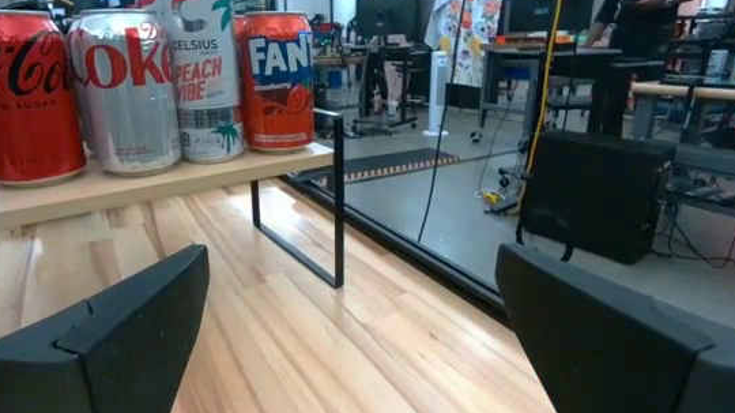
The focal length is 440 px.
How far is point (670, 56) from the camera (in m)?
2.207
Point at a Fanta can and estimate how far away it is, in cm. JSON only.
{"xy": [276, 79], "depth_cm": 37.9}
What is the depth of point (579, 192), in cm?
207.3
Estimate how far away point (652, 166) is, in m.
1.838
